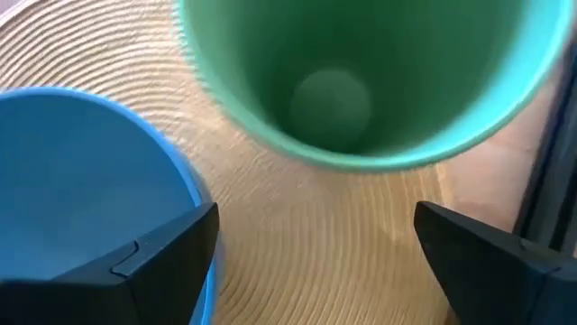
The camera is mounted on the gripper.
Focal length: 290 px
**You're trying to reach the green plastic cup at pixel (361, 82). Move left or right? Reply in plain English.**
The green plastic cup at pixel (361, 82) lies to the gripper's right.

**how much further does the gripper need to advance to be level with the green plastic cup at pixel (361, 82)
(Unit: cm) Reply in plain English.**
The axial distance from the jaws to the green plastic cup at pixel (361, 82) is 10.0 cm.

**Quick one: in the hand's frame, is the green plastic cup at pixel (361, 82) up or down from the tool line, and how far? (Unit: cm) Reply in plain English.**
The up/down move of the end effector in its own frame that lines it up with the green plastic cup at pixel (361, 82) is 3.8 cm up.

